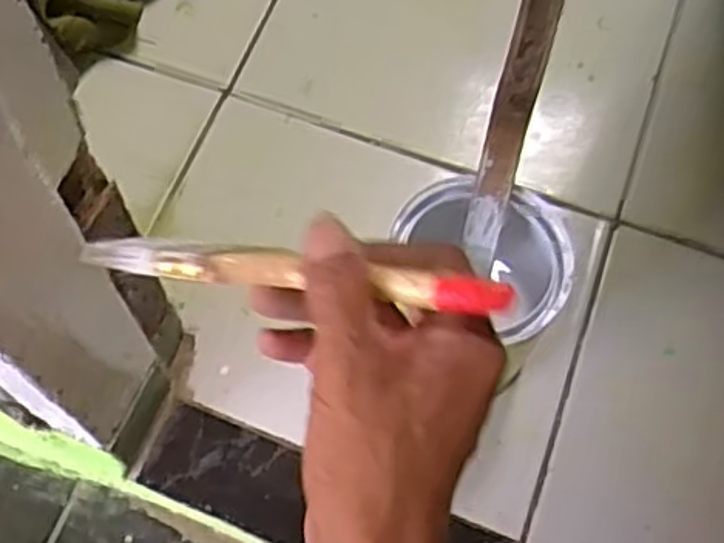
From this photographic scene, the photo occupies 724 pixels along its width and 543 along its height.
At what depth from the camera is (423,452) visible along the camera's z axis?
28.6cm

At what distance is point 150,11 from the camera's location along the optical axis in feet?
2.321

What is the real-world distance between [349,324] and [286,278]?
4.3 centimetres

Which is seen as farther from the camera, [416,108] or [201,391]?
[416,108]

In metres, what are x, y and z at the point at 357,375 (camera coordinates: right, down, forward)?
(-0.002, 0.034, 0.289)

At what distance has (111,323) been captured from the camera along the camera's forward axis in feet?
1.451

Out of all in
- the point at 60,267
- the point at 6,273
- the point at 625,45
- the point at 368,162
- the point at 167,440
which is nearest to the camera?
the point at 6,273

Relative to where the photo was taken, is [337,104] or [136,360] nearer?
[136,360]

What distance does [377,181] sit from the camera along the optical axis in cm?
64.6

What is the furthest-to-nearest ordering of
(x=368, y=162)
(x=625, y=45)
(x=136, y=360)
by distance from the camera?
(x=625, y=45) → (x=368, y=162) → (x=136, y=360)

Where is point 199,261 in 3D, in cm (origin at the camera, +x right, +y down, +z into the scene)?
(-6.2, -0.4, 33.1)

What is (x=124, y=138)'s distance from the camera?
25.88 inches

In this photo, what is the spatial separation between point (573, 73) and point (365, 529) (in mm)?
532

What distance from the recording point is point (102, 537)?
570 millimetres

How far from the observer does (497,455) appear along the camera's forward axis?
1.891 feet

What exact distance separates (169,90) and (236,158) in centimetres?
8.1

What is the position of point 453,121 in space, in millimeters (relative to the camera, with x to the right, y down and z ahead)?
(67, -112, 655)

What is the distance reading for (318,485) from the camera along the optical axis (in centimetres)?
29.0

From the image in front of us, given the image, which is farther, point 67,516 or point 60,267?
point 67,516

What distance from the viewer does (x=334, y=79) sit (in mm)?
687

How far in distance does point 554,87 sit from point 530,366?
0.246m

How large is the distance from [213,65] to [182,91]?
1.37 inches

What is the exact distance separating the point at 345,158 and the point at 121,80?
0.186 m
